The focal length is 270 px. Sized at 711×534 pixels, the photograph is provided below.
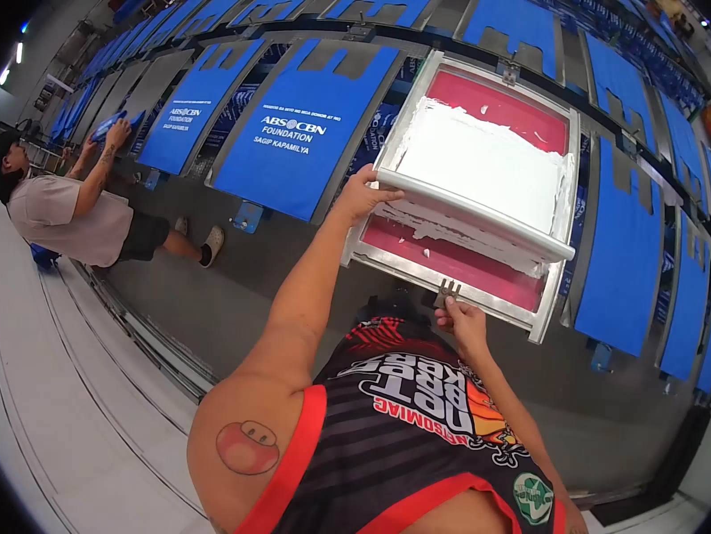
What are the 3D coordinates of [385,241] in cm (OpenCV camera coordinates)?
(6.1, -5.2, 55.9)

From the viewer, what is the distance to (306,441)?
0.159 meters

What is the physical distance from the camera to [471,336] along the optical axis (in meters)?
0.423

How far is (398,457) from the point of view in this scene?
0.165m

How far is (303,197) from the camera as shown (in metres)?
0.623

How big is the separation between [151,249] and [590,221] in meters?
1.709

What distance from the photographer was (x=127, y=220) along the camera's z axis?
874mm

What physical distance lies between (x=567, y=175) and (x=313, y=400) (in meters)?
0.711

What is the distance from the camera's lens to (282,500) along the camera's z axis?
4.68 inches

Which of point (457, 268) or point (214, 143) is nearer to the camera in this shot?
point (457, 268)

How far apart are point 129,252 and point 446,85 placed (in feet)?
4.555

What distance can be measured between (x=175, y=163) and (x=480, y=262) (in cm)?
94.7

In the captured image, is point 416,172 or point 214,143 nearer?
point 416,172

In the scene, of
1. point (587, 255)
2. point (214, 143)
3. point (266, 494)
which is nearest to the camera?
point (266, 494)

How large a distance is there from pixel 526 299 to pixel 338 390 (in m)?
0.483

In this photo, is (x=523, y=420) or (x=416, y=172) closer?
(x=523, y=420)

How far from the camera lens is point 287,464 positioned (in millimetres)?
141

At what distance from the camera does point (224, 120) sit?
1146mm

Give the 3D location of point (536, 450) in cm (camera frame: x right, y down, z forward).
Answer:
(27.5, 28.5, 28.1)

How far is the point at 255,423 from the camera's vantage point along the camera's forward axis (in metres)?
0.160

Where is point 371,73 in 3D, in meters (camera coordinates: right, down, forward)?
(0.038, -0.544, 0.631)

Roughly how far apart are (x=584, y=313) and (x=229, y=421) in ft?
2.343

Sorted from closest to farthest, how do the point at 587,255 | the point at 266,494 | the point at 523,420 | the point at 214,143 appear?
the point at 266,494
the point at 523,420
the point at 587,255
the point at 214,143
